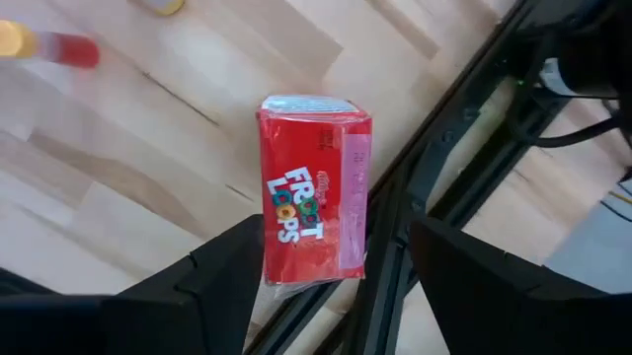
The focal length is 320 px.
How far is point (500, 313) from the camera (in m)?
0.062
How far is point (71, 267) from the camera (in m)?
0.244
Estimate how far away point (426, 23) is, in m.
0.225
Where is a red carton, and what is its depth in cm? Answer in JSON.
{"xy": [314, 127], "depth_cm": 11.1}
